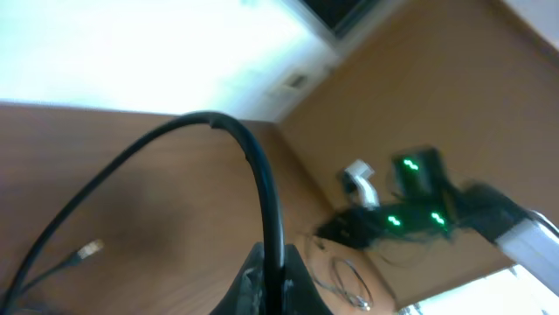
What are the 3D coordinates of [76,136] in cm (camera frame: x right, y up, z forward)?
(-35.0, 3.7, 48.2)

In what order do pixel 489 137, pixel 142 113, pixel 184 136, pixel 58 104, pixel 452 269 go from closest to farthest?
1. pixel 58 104
2. pixel 142 113
3. pixel 184 136
4. pixel 489 137
5. pixel 452 269

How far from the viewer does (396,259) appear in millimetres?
968

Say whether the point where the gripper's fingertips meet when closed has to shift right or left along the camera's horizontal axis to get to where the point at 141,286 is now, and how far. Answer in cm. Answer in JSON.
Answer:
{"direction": "left", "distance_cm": 20.2}

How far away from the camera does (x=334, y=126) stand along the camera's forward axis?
1.029 meters

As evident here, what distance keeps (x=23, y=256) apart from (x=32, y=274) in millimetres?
25

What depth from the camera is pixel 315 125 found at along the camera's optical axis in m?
1.066

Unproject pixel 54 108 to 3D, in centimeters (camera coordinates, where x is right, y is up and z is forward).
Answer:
(-39.0, 8.5, 48.4)

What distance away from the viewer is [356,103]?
0.978 m

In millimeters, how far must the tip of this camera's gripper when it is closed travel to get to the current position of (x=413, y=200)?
380

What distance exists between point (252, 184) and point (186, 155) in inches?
8.05

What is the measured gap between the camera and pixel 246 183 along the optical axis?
0.764m

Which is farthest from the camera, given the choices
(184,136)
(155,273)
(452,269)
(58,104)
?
(452,269)

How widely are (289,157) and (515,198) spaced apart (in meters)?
0.692

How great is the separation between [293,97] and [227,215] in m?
0.556

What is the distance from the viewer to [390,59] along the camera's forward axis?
35.66 inches

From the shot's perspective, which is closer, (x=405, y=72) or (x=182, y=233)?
(x=182, y=233)

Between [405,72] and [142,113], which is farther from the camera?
[405,72]

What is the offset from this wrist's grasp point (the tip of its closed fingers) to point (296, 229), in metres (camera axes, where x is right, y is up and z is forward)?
(0.046, -0.166, 0.702)

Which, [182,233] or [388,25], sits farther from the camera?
[388,25]

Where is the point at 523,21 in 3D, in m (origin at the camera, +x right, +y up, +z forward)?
(0.638, 0.358, 0.737)

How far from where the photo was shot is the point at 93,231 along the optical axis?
409mm

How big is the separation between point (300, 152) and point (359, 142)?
229mm

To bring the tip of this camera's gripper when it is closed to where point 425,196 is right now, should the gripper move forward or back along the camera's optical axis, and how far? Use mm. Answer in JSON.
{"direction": "forward", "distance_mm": 312}

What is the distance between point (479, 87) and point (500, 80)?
5.1cm

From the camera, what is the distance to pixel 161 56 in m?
0.545

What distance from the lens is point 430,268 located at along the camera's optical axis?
2.994 ft
